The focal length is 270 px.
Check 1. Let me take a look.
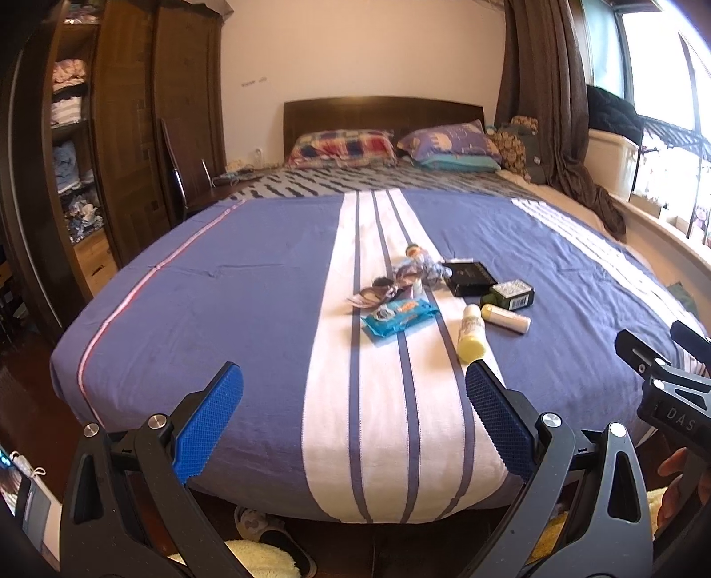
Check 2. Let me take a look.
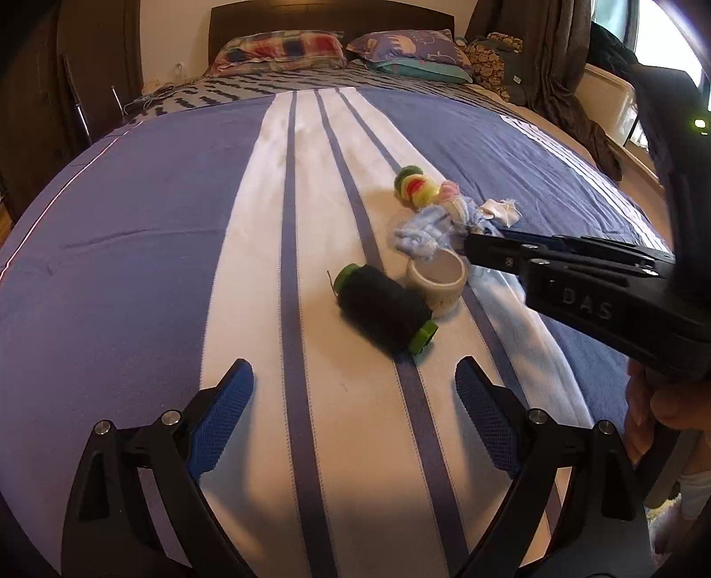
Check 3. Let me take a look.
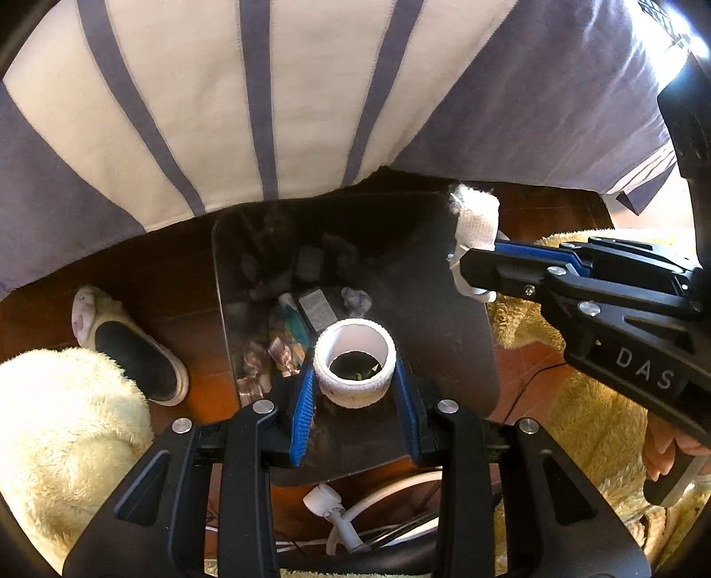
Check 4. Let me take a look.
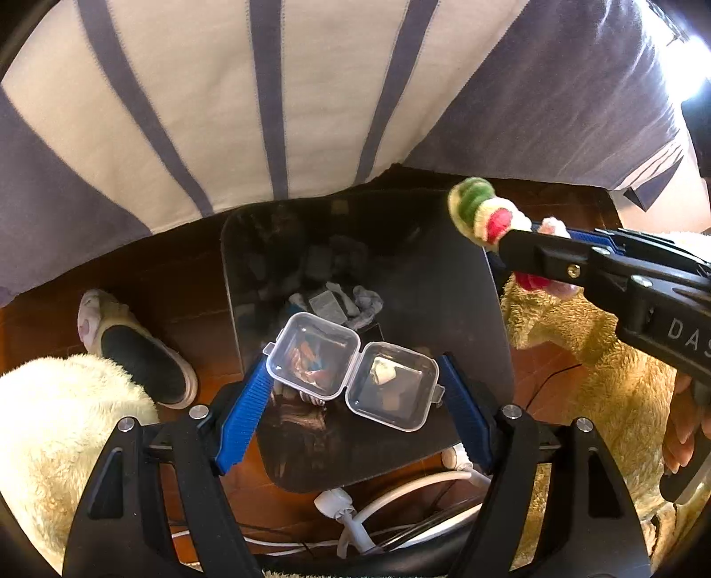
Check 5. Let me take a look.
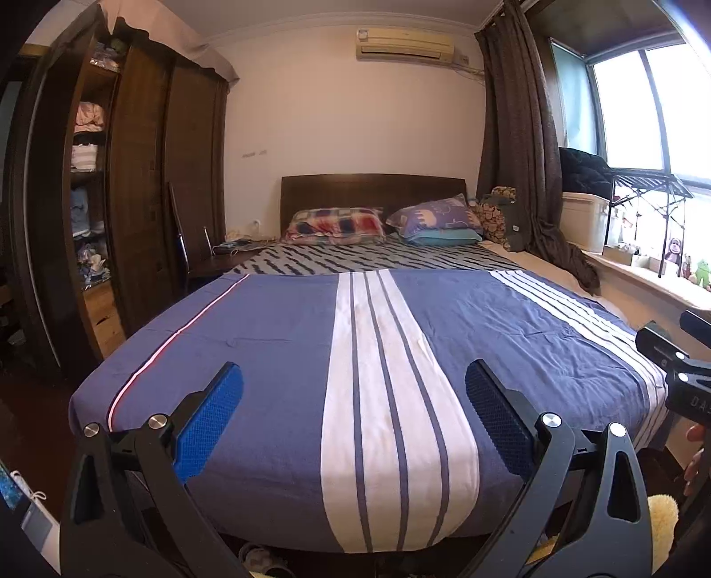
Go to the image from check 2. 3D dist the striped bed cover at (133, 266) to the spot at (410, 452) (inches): 8.4
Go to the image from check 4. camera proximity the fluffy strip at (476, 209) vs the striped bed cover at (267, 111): striped bed cover
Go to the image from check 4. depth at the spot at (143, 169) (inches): 3.7
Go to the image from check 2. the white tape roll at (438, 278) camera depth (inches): 5.3
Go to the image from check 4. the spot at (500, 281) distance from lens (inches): 14.4
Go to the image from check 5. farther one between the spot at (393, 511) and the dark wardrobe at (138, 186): dark wardrobe at (138, 186)
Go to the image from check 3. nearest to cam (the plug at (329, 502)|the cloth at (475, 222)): cloth
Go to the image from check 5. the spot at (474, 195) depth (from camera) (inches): 81.4
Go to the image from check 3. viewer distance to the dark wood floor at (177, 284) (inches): 13.8
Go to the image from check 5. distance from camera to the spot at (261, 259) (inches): 54.8
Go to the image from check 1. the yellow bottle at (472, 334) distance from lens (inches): 10.4
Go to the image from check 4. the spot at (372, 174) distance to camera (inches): 6.8
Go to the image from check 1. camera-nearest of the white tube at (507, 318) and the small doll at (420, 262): white tube
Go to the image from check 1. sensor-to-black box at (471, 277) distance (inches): 15.2
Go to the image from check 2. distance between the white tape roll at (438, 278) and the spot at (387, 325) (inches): 1.5
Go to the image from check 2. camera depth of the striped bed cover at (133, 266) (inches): 6.0
